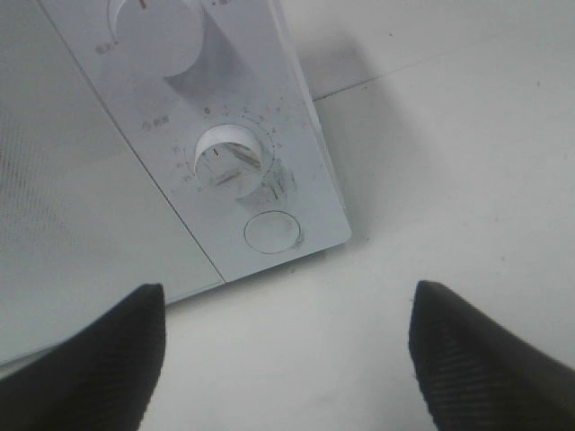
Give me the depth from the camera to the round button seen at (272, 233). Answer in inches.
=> Looks like 11.2 inches.
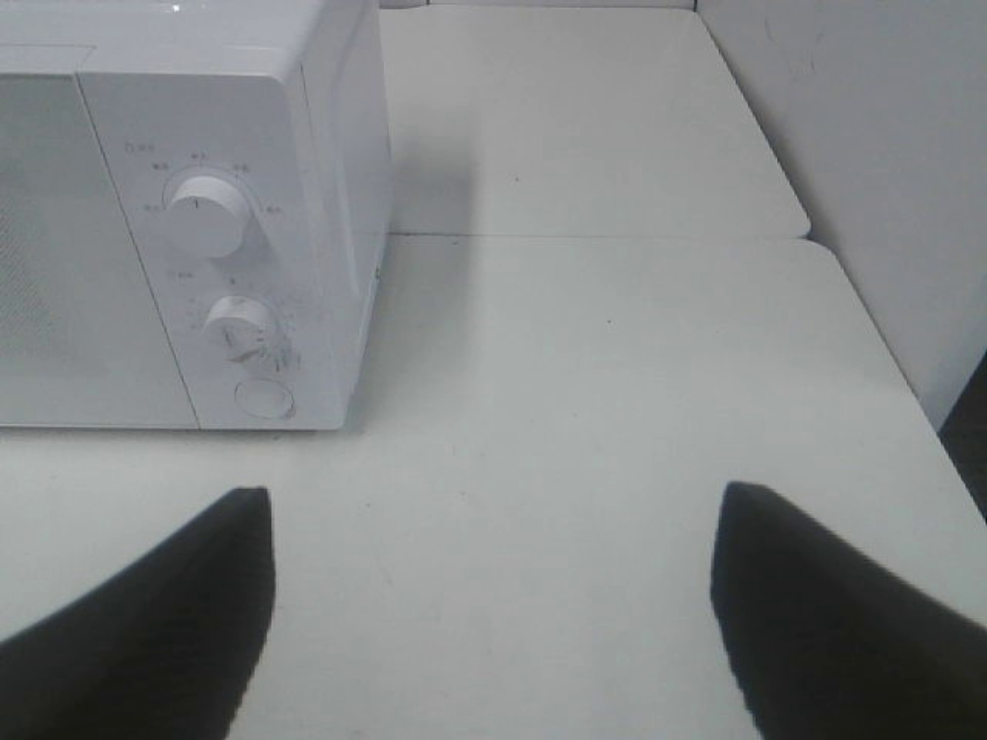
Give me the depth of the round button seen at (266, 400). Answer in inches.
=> Looks like 18.8 inches.
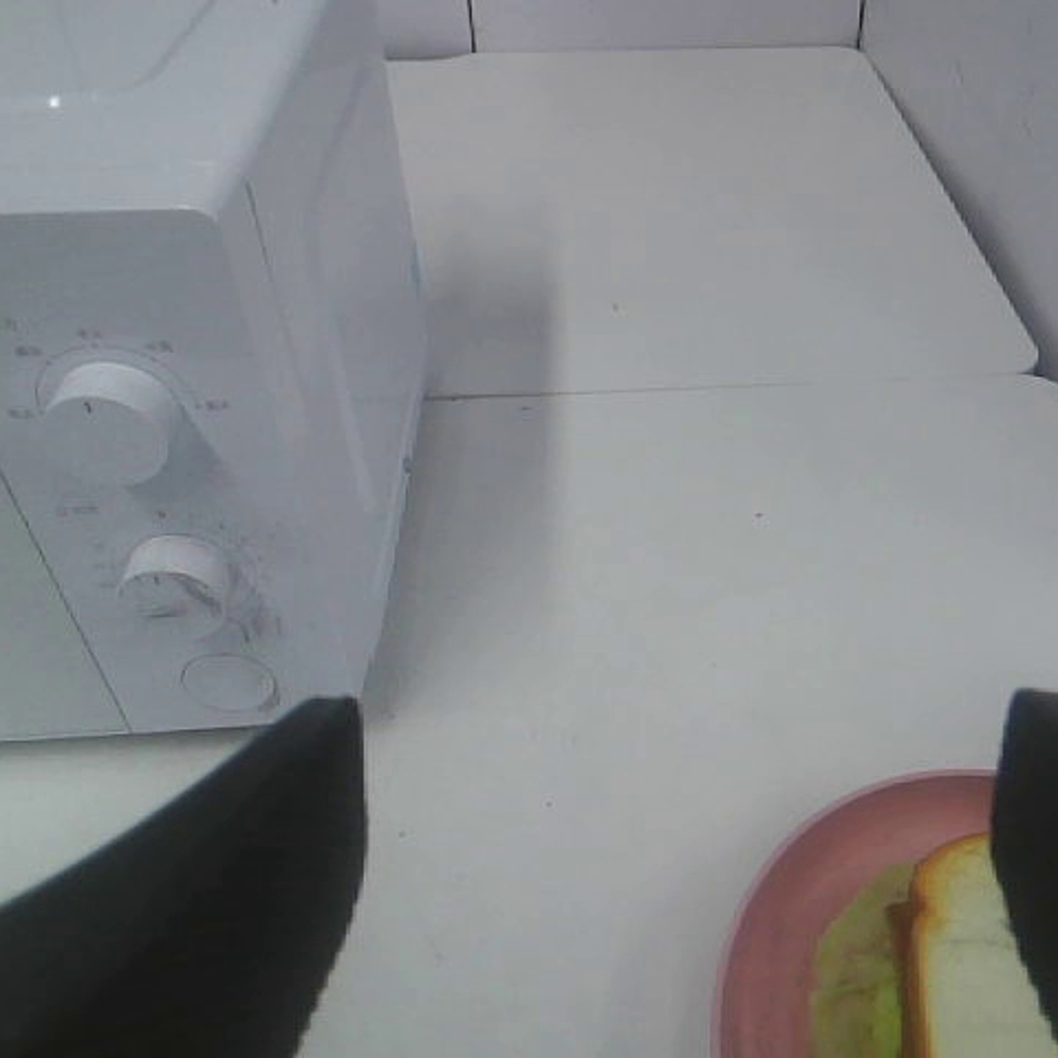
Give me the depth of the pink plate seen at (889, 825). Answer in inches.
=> Looks like 16.6 inches.
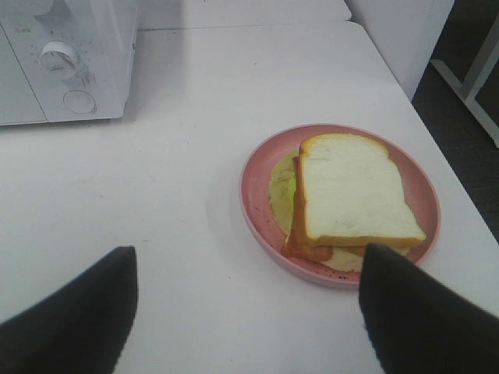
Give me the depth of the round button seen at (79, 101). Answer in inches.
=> Looks like 18.7 inches.
